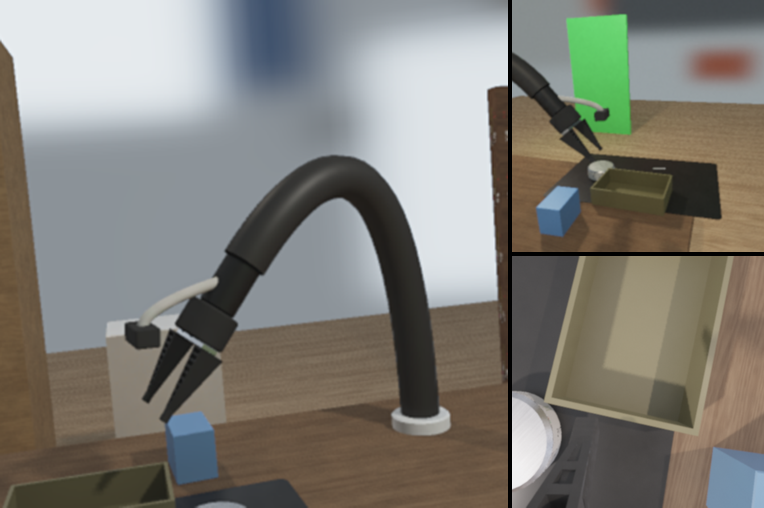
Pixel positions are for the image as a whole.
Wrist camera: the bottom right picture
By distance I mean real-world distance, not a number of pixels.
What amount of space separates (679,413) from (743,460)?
0.216ft

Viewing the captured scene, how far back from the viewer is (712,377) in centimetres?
22.9

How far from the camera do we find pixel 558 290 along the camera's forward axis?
0.218 meters

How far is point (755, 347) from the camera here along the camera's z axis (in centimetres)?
23.4

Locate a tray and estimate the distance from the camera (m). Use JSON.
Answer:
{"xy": [641, 338], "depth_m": 0.220}

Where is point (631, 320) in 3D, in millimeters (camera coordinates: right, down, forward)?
(-6, -62, 220)

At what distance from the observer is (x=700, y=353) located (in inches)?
7.81

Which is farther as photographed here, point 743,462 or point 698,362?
point 698,362

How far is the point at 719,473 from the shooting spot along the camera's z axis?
0.204 m

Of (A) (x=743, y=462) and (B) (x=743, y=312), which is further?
(B) (x=743, y=312)

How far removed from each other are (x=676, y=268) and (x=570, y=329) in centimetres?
13.1

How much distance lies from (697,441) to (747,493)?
0.068 meters

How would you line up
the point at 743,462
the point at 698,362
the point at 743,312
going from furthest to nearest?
the point at 743,312 > the point at 698,362 > the point at 743,462

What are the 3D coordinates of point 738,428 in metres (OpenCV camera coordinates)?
(0.102, 0.048, 0.228)

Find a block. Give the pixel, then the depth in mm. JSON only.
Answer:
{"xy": [749, 480], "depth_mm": 160}

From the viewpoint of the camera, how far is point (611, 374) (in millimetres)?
215

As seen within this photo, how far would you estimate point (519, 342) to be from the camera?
0.212 metres

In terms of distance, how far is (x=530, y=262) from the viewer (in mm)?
217

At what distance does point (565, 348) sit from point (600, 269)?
102 millimetres
